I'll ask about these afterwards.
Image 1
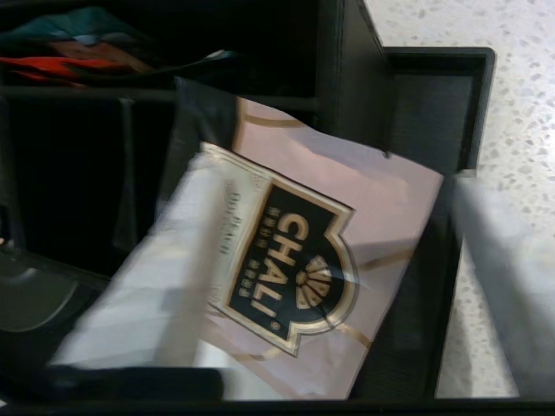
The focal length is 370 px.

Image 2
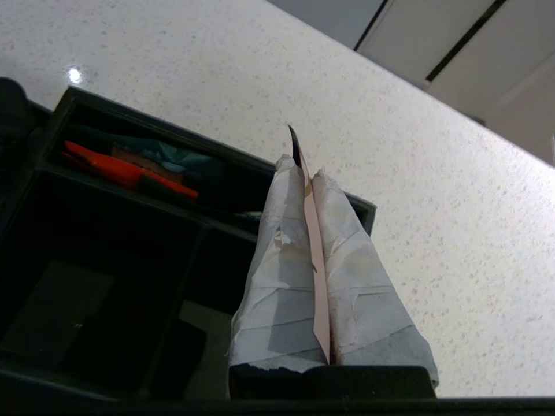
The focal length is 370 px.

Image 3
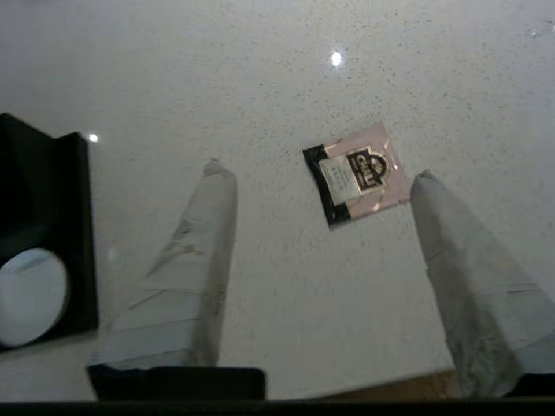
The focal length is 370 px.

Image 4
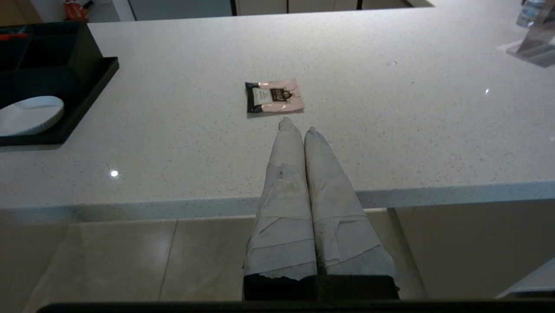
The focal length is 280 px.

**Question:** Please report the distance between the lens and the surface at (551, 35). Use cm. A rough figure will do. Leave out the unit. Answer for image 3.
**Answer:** 37

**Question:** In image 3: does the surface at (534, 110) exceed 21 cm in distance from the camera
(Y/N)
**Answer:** Y.

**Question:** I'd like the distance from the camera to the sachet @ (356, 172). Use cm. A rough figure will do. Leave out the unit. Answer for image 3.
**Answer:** 38

